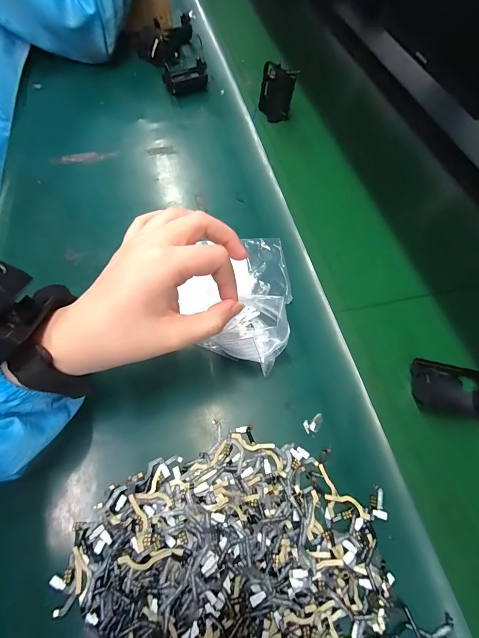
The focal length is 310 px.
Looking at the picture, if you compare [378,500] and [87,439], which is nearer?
[378,500]

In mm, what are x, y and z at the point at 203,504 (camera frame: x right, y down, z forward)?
(-27, 143, 242)

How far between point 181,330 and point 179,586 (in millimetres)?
176

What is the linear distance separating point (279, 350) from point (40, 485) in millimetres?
231

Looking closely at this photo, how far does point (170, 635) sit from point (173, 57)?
78.6cm

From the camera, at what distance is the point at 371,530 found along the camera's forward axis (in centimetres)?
24.3

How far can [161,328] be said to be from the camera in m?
0.200

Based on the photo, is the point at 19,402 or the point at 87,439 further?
the point at 87,439

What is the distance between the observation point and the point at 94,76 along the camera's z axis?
565 millimetres

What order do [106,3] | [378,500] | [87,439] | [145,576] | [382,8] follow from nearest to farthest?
[145,576] → [378,500] → [87,439] → [106,3] → [382,8]

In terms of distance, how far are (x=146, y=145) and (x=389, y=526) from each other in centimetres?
54.4

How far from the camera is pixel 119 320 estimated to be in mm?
193

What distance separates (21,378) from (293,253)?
0.290 m

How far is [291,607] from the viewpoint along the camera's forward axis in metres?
0.217

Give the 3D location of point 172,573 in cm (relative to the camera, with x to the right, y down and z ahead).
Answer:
(-4.6, 17.8, 22.1)

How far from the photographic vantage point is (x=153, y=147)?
46.5 cm

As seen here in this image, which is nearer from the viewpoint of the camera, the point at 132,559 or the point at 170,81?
the point at 132,559

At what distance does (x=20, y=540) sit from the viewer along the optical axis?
9.79 inches

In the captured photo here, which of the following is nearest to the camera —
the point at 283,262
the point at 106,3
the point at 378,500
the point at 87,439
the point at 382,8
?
the point at 378,500

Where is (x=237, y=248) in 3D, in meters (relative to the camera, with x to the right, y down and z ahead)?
(-0.001, -0.055, 0.240)

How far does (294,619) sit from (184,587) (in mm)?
78

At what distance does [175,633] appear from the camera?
0.207 meters

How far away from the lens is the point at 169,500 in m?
0.245
